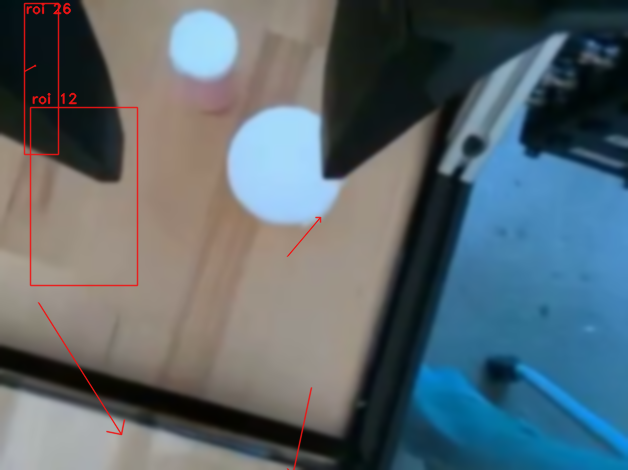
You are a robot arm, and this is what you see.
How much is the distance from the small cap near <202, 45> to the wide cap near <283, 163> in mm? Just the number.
56

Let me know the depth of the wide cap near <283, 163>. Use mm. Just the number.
214

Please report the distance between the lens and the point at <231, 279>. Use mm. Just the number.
276

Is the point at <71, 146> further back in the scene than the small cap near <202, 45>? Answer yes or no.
No.

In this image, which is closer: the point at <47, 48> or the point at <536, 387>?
point at <47, 48>

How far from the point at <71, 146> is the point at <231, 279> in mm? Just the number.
194

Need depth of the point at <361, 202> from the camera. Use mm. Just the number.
289

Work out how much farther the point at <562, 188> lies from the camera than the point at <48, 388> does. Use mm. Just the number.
966

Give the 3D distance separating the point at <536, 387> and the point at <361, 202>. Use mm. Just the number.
962

